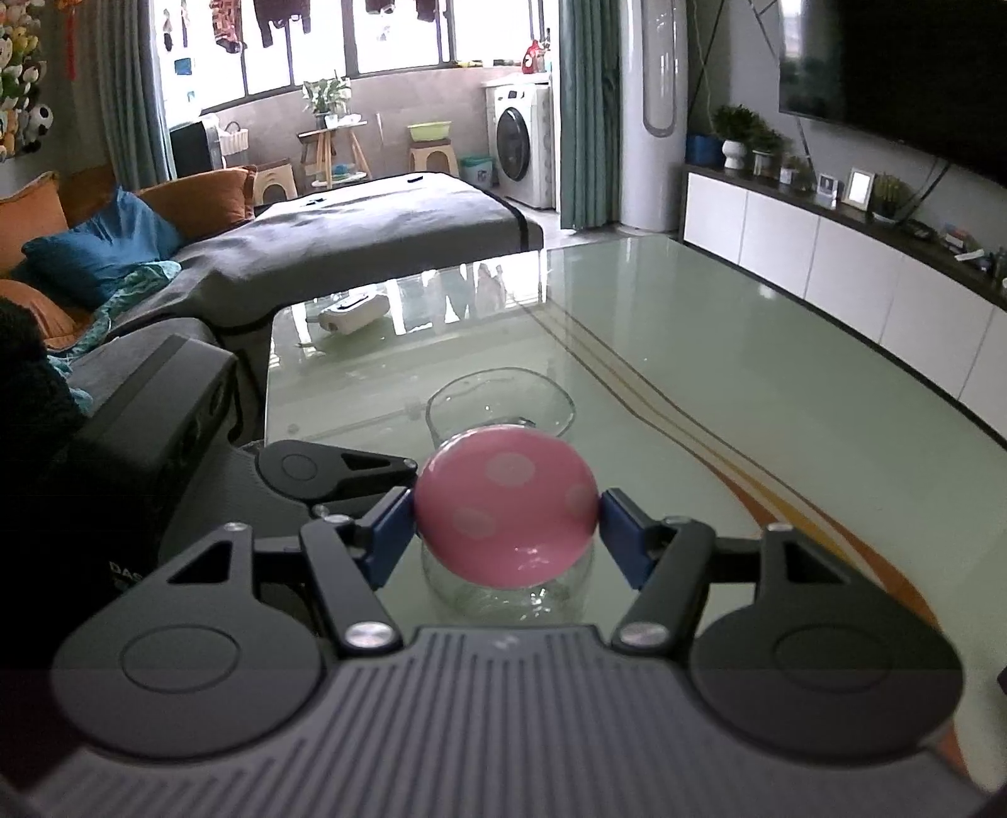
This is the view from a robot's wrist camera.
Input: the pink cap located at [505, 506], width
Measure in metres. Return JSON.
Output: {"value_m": 0.050}
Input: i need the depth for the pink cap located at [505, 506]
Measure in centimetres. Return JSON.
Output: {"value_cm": 11.8}
